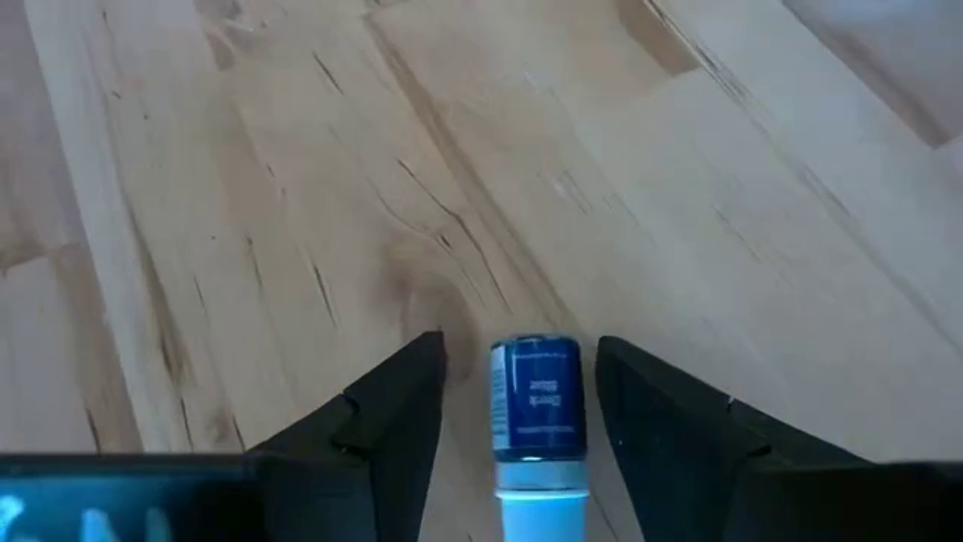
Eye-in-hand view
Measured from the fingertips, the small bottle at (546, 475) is 2.7 cm away.
